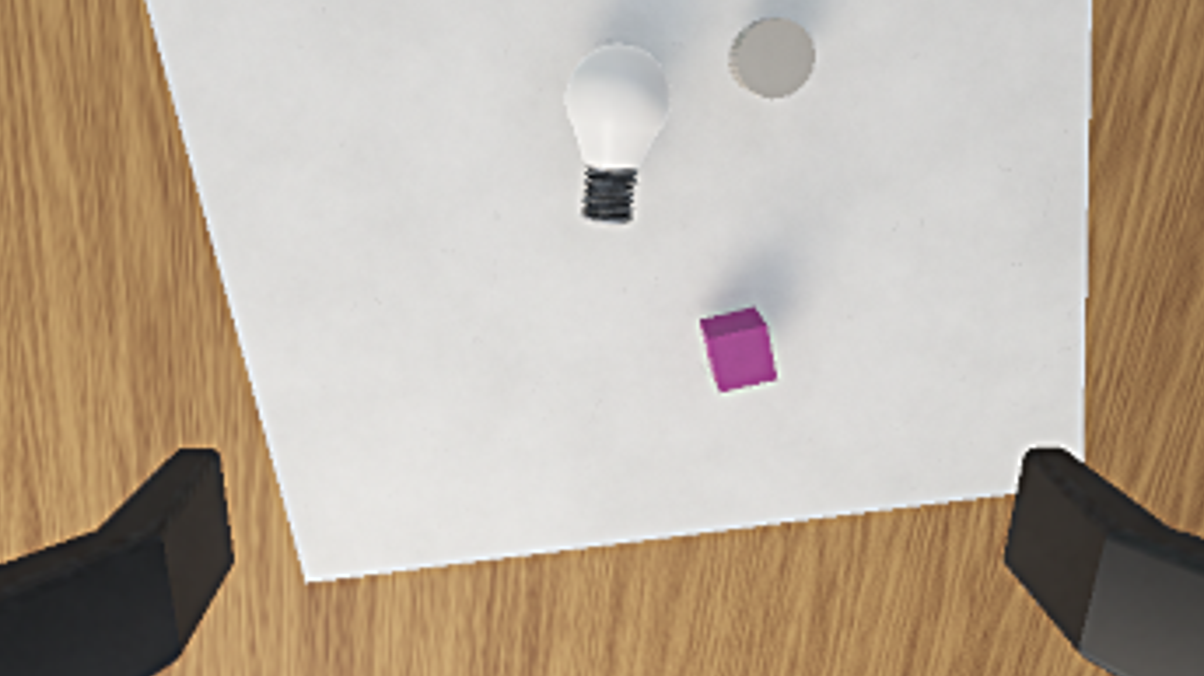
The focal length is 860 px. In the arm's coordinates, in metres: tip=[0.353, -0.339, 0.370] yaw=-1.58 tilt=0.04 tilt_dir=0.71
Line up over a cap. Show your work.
Cap: pixel (771, 57)
Spot straight below the gripper: (587, 160)
Error right in the picture ≈ 0.081 m
Error up in the picture ≈ 0.049 m
Picture right, in the arm's axes = (cos(yaw), sin(yaw)) = (cos(-1.58), sin(-1.58)) = (-0.009, -1.000)
Picture up, in the arm's axes = (-sin(yaw), cos(yaw)) = (1.000, -0.009)
Move = error right * picture right + error up * picture up = 0.081 * (-0.009, -1.000) + 0.049 * (1.000, -0.009) = (0.048, -0.081) m
Target = tip + move = (0.353, -0.339) + (0.048, -0.081) = (0.401, -0.420) m
Length of the move = sqrt(0.048^2 + (-0.081)^2) = 0.094 m
Lined up before moving (within 0.02 m)? 0.094 >= 0.02, so no
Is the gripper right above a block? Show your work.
Block: pixel (740, 348)
Spot straight below the gripper: (587, 160)
Error right in the picture ≈ 0.074 m
Error up in the picture ≈ -0.085 m
Picture right, in the arm's axes = (cos(yaw), sin(yaw)) = (cos(-1.58), sin(-1.58)) = (-0.009, -1.000)
Picture up, in the arm's axes = (-sin(yaw), cos(yaw)) = (1.000, -0.009)
Move = error right * picture right + error up * picture up = 0.074 * (-0.009, -1.000) + (-0.085) * (1.000, -0.009) = (-0.086, -0.073) m
Target = tip + move = (0.353, -0.339) + (-0.086, -0.073) = (0.267, -0.412) m
Length of the move = sqrt((-0.086)^2 + (-0.073)^2) = 0.113 m
Lined up (within 0.02 m)? 0.113 >= 0.02, so no
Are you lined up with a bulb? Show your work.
Bulb: pixel (617, 124)
Spot straight below the gripper: (587, 160)
Error right in the picture ≈ 0.012 m
Error up in the picture ≈ 0.022 m
Picture right, in the arm's axes = (cos(yaw), sin(yaw)) = (cos(-1.58), sin(-1.58)) = (-0.009, -1.000)
Picture up, in the arm's axes = (-sin(yaw), cos(yaw)) = (1.000, -0.009)
Move = error right * picture right + error up * picture up = 0.012 * (-0.009, -1.000) + 0.022 * (1.000, -0.009) = (0.022, -0.012) m
Target = tip + move = (0.353, -0.339) + (0.022, -0.012) = (0.375, -0.351) m
Length of the move = sqrt(0.022^2 + (-0.012)^2) = 0.025 m
Lined up (within 0.02 m)? 0.025 >= 0.02, so no
